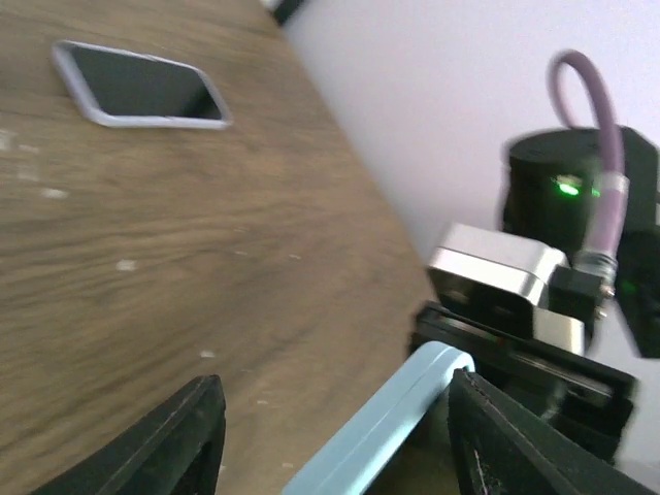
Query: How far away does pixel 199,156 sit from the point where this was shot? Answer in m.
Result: 0.394 meters
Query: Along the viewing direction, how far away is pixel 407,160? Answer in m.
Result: 0.694 meters
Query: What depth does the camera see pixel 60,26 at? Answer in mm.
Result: 344 millimeters
